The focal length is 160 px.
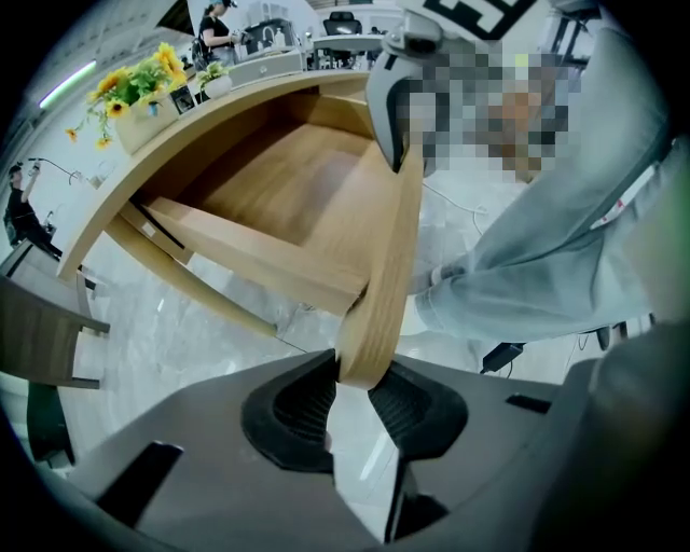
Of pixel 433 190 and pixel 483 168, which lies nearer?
pixel 433 190

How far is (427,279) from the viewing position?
0.51 m

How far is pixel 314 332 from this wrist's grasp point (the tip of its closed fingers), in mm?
364

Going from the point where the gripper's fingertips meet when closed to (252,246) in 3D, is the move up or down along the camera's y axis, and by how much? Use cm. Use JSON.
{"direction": "up", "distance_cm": 7.1}

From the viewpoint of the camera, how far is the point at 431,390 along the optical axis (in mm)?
52

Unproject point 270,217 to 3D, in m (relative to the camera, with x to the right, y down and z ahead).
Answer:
(-0.089, -0.063, 0.167)

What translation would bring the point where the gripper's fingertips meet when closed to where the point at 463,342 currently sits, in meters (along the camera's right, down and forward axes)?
(0.351, 0.165, 0.320)

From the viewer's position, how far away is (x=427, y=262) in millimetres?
531

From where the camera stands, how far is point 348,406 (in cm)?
35.8

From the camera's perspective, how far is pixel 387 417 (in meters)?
0.07

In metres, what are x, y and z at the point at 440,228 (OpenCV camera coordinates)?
(0.367, -0.184, 0.594)

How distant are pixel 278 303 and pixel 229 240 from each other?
410 millimetres

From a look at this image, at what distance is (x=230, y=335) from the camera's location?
1.376ft

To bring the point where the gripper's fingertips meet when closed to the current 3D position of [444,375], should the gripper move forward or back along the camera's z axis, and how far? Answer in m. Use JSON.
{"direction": "back", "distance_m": 0.051}

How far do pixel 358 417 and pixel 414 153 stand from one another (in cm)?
54.1

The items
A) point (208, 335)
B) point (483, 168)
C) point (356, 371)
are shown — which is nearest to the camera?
point (356, 371)

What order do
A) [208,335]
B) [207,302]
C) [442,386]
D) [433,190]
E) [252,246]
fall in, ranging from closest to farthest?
[442,386], [252,246], [207,302], [208,335], [433,190]

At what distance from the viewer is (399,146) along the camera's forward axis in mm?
129

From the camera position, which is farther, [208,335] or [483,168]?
[483,168]

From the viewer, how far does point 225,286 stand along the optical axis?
484 millimetres

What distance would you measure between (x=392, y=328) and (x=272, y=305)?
470 millimetres

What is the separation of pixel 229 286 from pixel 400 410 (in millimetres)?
608

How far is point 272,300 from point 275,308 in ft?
0.10

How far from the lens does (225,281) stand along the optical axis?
0.49 meters

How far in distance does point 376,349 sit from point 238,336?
1.692ft

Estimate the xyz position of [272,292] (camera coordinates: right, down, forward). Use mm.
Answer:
(-243, 61, 481)
